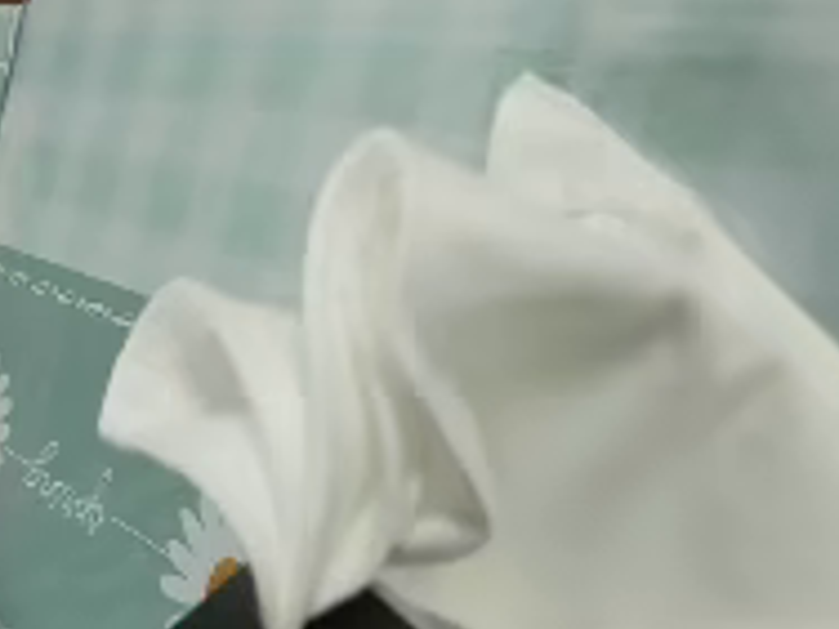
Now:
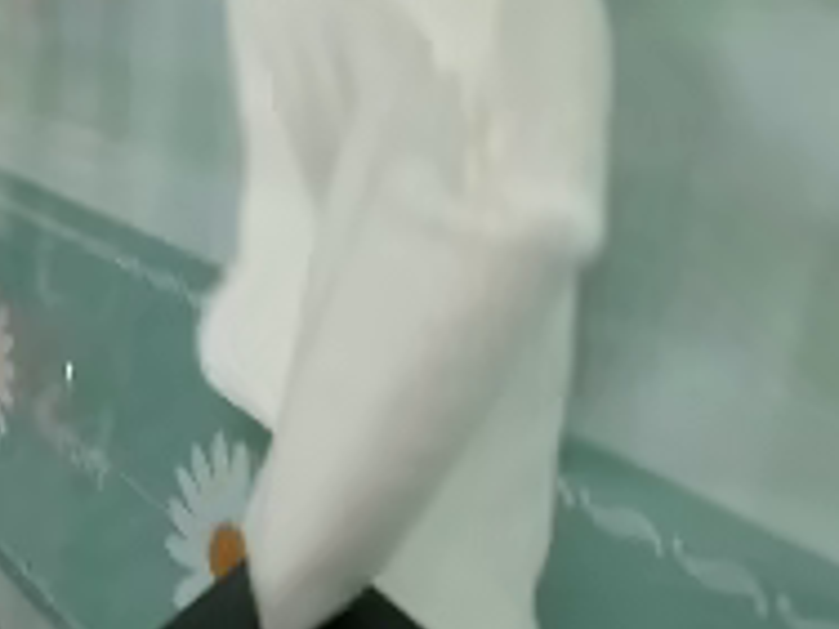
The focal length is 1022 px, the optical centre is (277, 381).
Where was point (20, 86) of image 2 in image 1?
[60, 178]
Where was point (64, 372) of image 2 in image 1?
[68, 430]
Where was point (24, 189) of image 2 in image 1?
[49, 266]
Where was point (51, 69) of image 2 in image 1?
[97, 164]
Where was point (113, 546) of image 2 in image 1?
[100, 590]
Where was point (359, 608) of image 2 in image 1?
on the gripper
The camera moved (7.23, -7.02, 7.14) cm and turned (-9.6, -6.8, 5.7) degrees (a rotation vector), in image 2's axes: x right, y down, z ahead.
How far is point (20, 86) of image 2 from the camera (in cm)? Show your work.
Match in image 1: (60, 178)
Lens distortion: small
With the camera's turn undone = (60, 178) rotated by (9.6, 6.8, -5.7) degrees = (149, 16)
Parallax in x = 149 − 20 = 129 px
Pixels from centre = 149 − 277 = -128 px
Depth = (focal length × move right − pixels from centre × move ahead) ÷ parallax = (1022 × 7.23 − (-128) × 7.14) ÷ 129 = (7389.06 − (-913.92)) ÷ 129 = 8302.98 ÷ 129 = 64.4 cm
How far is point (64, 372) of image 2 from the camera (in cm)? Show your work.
Match in image 1: (68, 430)
Lens distortion: small
With the camera's turn undone = (68, 430) rotated by (9.6, 6.8, -5.7) degrees = (189, 273)
Parallax in x = 189 − 64 = 125 px
Pixels from centre = 189 − 277 = -88 px
Depth = (focal length × move right − pixels from centre × move ahead) ÷ parallax = (1022 × 7.23 − (-88) × 7.14) ÷ 125 = (7389.06 − (-628.32)) ÷ 125 = 8017.38 ÷ 125 = 64.1 cm
